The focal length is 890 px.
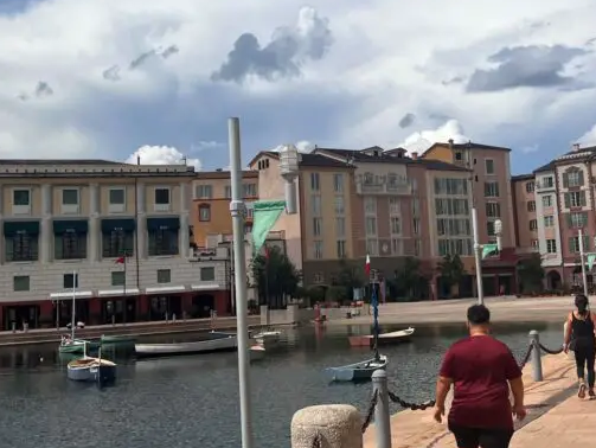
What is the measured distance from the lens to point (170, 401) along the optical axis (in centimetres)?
2925

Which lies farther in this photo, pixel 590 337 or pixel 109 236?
pixel 109 236

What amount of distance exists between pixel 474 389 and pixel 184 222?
224 feet

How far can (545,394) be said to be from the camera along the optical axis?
1626 centimetres

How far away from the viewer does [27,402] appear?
31413 millimetres

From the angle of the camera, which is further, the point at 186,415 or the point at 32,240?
the point at 32,240

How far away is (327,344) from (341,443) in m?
43.5

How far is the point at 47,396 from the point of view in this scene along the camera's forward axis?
3284 cm

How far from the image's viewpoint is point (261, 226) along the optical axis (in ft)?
26.7

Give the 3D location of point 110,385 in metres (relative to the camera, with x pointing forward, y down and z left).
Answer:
(35.76, 6.20, 7.17)

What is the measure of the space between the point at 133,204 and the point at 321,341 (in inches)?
1048

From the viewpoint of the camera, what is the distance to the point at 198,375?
37771 millimetres

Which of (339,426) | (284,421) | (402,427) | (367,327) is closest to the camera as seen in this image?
(339,426)

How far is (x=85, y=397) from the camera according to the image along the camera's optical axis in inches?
1257

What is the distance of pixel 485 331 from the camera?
806 cm

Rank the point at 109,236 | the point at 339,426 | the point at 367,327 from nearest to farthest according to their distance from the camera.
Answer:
1. the point at 339,426
2. the point at 367,327
3. the point at 109,236

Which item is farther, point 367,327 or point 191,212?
point 191,212

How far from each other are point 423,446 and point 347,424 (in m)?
4.29

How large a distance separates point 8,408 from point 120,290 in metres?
41.7

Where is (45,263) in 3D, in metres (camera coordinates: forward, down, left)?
(71.39, 2.97, 19.46)

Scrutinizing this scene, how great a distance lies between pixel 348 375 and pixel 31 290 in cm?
4493

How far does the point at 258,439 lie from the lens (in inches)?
790

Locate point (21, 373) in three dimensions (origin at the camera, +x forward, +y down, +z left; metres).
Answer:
(42.63, 6.78, 12.56)
